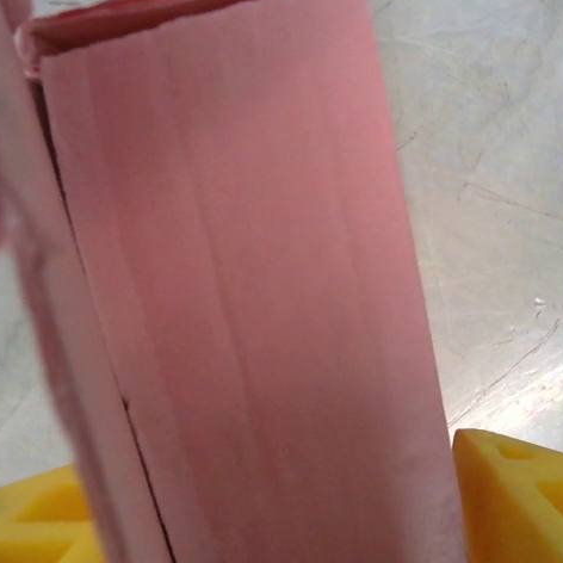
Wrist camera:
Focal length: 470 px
(1) Where does the paper box at (246, 265) sit relative to the end effector, in its frame, along all three axes? No need to be exact.
Solution: 0 in left, then 2 in up, then 1 in back
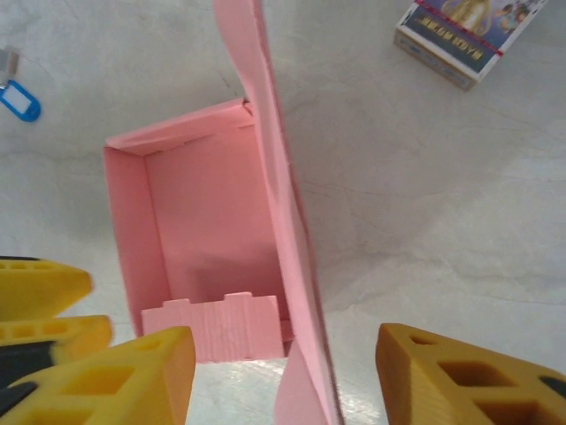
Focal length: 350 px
(2) Where does the small printed card packet at (469, 35) sit relative to the end effector, in its frame, along all three axes? No need to be exact.
Solution: 4 in right, then 3 in up, then 6 in forward
